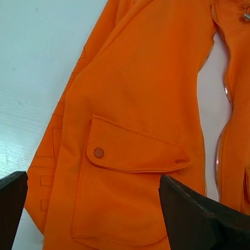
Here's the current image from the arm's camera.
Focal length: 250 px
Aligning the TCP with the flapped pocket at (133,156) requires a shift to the right.
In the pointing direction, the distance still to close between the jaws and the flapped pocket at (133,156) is 14.7 centimeters.
